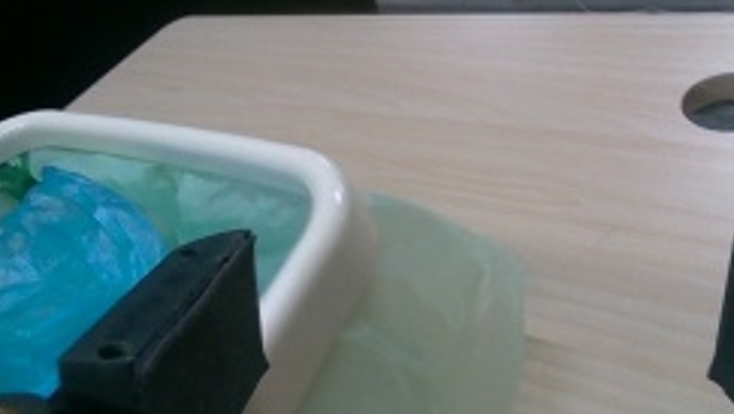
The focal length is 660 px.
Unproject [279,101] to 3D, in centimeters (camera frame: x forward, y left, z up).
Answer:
(49.6, 6.3, 7.8)

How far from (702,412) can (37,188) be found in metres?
0.238

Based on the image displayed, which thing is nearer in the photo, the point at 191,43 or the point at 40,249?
the point at 40,249

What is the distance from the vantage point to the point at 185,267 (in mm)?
85

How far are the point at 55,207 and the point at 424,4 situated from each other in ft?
6.104

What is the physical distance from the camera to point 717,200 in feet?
0.939

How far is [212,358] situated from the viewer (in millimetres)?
79

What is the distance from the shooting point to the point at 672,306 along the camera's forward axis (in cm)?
25.7

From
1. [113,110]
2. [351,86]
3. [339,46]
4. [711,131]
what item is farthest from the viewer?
[113,110]

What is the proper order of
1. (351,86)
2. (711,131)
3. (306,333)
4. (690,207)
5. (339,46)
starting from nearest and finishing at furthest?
(306,333)
(690,207)
(711,131)
(351,86)
(339,46)

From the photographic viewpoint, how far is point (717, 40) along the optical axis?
367 mm

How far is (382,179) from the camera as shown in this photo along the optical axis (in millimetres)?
384

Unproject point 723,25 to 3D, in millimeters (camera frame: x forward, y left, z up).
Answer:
(375, -213, 108)

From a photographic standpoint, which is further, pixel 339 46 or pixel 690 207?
pixel 339 46

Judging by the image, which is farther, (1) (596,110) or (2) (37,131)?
(1) (596,110)

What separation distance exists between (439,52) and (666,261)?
0.246 m

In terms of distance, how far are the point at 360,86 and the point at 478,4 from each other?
1.483 m

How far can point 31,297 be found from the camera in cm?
19.6

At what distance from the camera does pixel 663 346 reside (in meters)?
0.247

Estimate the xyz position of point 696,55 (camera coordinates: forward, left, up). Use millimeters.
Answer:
(365, -190, 87)

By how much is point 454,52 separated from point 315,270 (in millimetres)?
352

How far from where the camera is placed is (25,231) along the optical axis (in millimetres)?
205

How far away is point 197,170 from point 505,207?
0.188 meters
